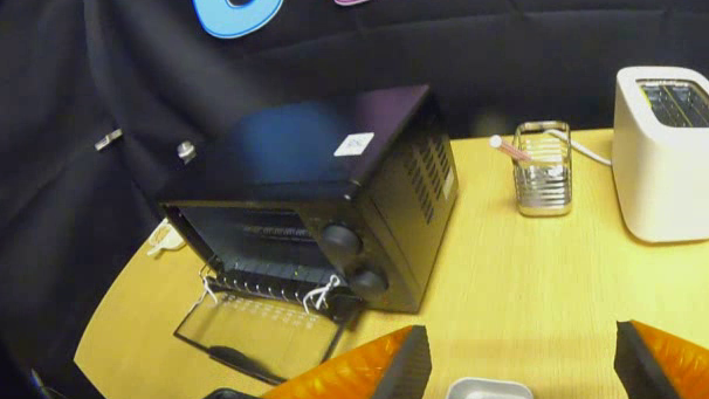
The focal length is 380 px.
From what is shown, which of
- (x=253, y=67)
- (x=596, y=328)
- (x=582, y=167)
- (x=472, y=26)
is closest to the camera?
(x=596, y=328)

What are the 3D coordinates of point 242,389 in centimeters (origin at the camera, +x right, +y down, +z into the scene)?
(-15.9, 24.4, 38.7)

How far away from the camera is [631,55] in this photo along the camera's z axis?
0.561 meters

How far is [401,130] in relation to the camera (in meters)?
0.374

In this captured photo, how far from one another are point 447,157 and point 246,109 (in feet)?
2.167

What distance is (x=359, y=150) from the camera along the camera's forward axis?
0.354m

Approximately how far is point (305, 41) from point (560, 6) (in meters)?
0.549

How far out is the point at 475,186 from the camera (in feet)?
1.858

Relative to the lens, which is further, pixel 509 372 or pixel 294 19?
pixel 294 19

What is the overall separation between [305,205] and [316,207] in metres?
0.010

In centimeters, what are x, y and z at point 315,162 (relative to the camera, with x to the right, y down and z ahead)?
(-3.9, -3.9, 36.4)

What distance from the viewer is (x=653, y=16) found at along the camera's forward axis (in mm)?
491

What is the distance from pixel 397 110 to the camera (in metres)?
0.409

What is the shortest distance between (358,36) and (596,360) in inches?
30.41

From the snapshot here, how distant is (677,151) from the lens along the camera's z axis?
0.816 feet

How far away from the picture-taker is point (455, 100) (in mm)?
769

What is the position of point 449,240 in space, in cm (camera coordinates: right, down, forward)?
(12.1, 6.1, 48.1)

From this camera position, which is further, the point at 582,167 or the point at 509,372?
the point at 582,167

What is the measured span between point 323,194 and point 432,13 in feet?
1.841

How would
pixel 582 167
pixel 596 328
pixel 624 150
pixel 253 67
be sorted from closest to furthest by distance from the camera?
1. pixel 596 328
2. pixel 624 150
3. pixel 582 167
4. pixel 253 67

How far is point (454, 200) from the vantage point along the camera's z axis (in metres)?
0.512

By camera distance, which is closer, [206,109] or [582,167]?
[582,167]

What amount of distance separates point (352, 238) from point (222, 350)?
284mm
